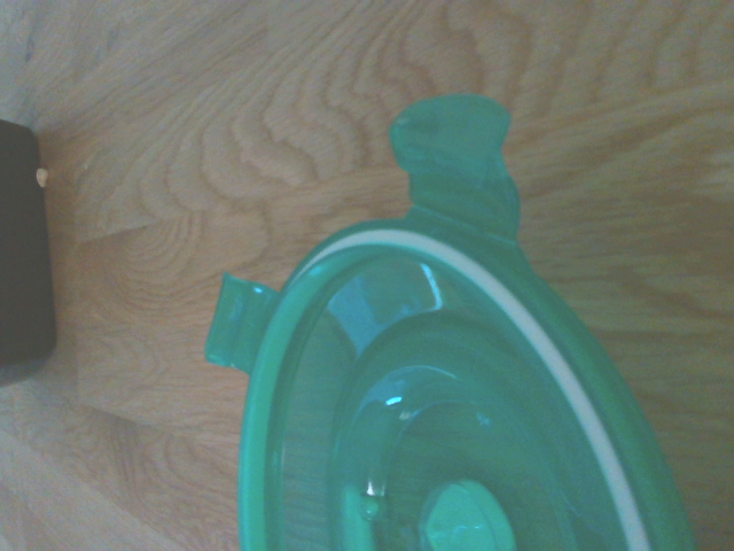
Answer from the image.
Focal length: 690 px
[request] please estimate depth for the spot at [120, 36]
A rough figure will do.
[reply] Around 385 millimetres.
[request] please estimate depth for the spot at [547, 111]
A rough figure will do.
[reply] Around 167 millimetres.
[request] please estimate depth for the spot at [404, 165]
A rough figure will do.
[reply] Around 206 millimetres.
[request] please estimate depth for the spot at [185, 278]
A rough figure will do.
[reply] Around 328 millimetres.
